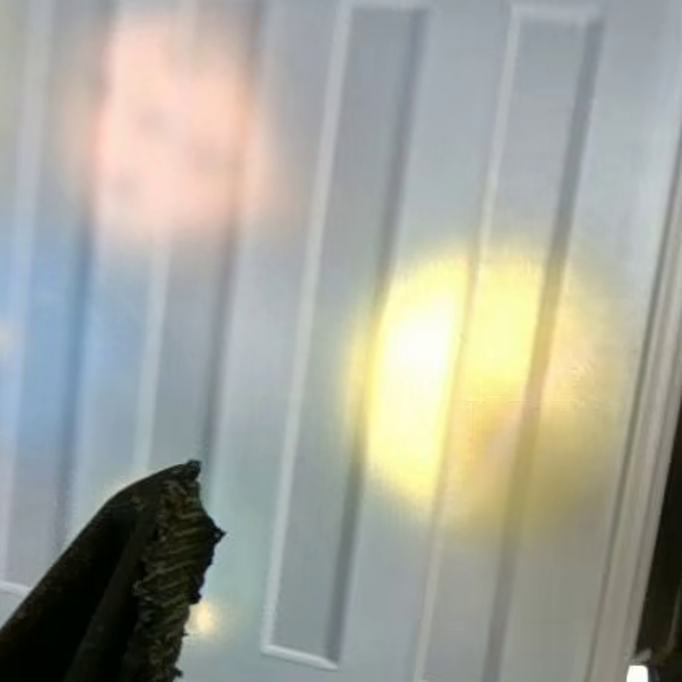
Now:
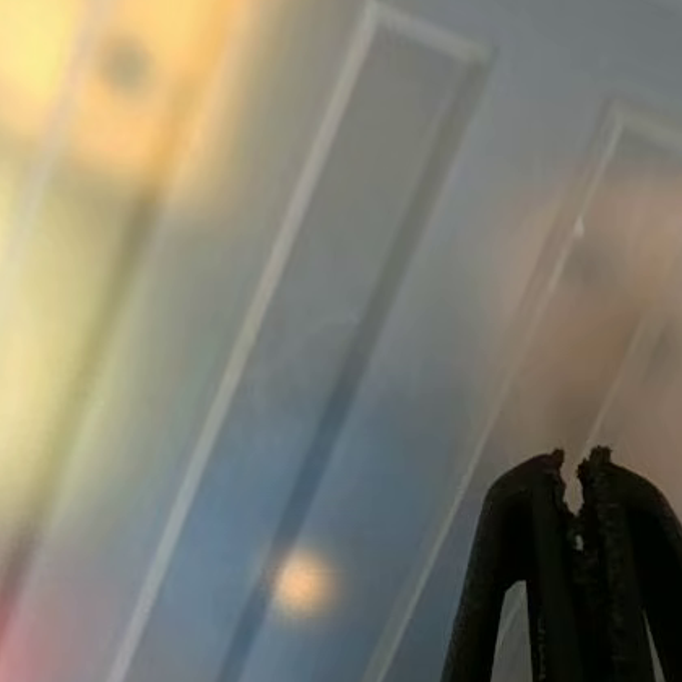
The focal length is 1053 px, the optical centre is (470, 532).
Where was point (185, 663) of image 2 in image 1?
out of view
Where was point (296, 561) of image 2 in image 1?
out of view
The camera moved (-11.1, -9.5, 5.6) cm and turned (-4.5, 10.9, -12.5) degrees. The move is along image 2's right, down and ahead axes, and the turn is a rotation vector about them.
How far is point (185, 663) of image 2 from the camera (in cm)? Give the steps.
Same point in image 1: out of view, so can't triangulate
Estimated depth ≈ 14.6 cm
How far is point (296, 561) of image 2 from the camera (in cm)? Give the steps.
Same point in image 1: out of view, so can't triangulate
Estimated depth ≈ 14.3 cm
